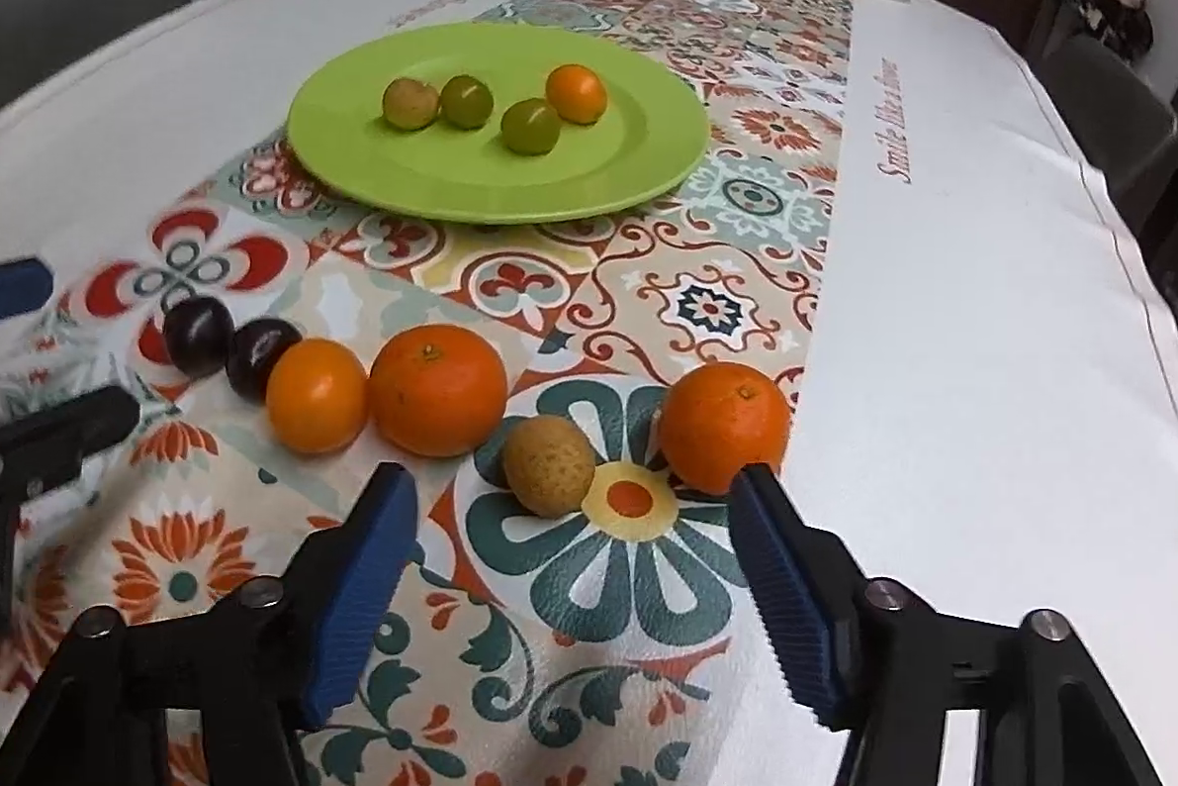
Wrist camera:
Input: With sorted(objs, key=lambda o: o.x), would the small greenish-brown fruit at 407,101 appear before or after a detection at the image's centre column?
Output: before
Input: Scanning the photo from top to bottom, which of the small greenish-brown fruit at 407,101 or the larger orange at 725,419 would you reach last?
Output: the larger orange
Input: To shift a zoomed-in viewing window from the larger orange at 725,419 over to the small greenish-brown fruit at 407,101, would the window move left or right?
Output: left
